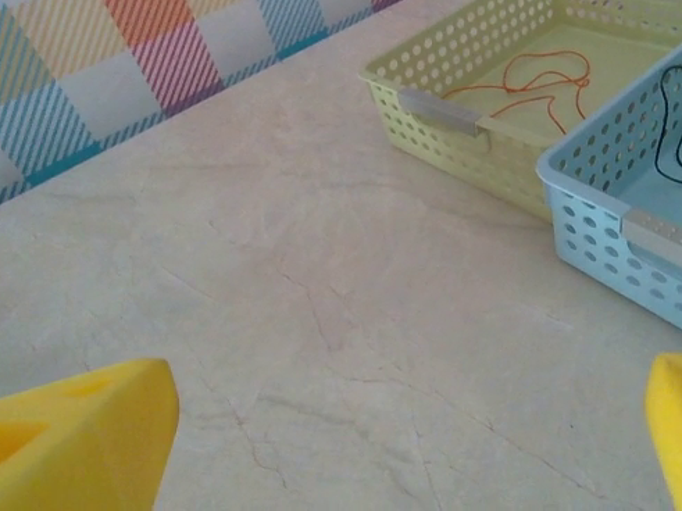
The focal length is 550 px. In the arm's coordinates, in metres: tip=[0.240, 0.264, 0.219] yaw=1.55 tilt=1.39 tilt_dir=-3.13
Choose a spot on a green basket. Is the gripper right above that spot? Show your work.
Green basket: pixel (442, 110)
Going straight down, the gripper lands: below the image
Error right in the image ≈ 0.005 m
Error up in the image ≈ 0.288 m
Image right, in the arm's axes = (cos(yaw), sin(yaw)) = (cos(1.55), sin(1.55)) = (0.021, 1.000)
Image up, in the arm's axes = (-sin(yaw), cos(yaw)) = (-1.000, 0.021)
Move = error right × image right + error up × image up = 0.005 × (0.021, 1.000) + 0.288 × (-1.000, 0.021) = (-0.288, 0.011) m
New position = tip + move = (0.240, 0.264) + (-0.288, 0.011) = (-0.048, 0.275) m
Length of the move = √((-0.288)² + 0.011²) = 0.288 m
Lined up (within 0.02 m)? 0.288 ≥ 0.02, so no
